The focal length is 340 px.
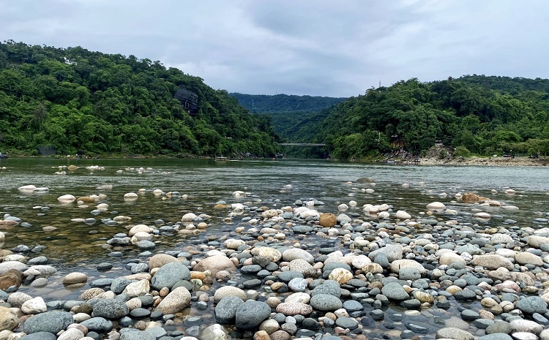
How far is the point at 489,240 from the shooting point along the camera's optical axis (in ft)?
27.6

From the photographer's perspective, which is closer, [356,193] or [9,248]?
[9,248]

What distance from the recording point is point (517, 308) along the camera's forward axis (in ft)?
16.0

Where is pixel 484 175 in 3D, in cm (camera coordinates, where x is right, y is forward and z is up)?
(2379, 3881, -66)

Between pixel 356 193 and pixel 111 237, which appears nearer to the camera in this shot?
pixel 111 237

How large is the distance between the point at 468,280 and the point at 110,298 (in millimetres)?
5718

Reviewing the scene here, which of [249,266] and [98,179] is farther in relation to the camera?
[98,179]

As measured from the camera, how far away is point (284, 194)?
61.8 ft

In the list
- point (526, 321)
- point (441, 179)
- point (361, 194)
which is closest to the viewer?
point (526, 321)

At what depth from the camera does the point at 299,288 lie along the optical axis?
5.53 meters

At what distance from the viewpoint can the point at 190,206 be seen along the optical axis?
13773 millimetres

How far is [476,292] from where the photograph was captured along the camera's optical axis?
5422mm

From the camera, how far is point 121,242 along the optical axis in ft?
26.1

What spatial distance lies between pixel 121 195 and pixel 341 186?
13.9m

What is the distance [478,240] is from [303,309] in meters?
5.84

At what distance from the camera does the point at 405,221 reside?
11.2m

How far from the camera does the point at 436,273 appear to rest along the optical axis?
6.16 m

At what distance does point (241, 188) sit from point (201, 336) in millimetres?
17559

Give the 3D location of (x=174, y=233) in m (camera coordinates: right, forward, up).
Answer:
(-2.68, 9.16, -1.71)

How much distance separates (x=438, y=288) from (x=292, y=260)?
2.55 metres

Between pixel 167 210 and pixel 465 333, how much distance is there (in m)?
10.5

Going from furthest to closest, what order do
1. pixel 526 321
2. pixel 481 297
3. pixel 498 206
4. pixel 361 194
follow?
1. pixel 361 194
2. pixel 498 206
3. pixel 481 297
4. pixel 526 321

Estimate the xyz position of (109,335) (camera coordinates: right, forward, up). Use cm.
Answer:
(-194, 403, -196)
